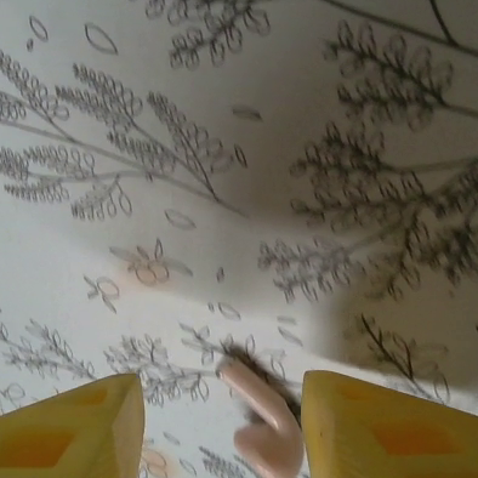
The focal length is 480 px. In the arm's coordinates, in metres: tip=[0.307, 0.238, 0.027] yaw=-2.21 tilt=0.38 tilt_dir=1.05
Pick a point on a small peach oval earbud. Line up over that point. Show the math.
Small peach oval earbud: pixel (268, 444)
Where the gripper would land: (247, 341)
Offset right in the image ≈ 0.008 m
Offset up in the image ≈ -0.024 m
Image right, in the arm's axes = (cos(yaw), sin(yaw)) = (cos(-2.21), sin(-2.21)) = (-0.597, -0.803)
Image up, in the arm's axes = (-sin(yaw), cos(yaw)) = (0.803, -0.597)
Move = offset right * image right + offset up * image up = 0.008 * (-0.597, -0.803) + (-0.024) * (0.803, -0.597) = (-0.024, 0.008) m
Target = tip + move = (0.307, 0.238) + (-0.024, 0.008) = (0.283, 0.246) m
Distance to move = sqrt((-0.024)^2 + 0.008^2) = 0.025 m
Lined up before the move (within 0.02 m)? 0.025 >= 0.02, so no
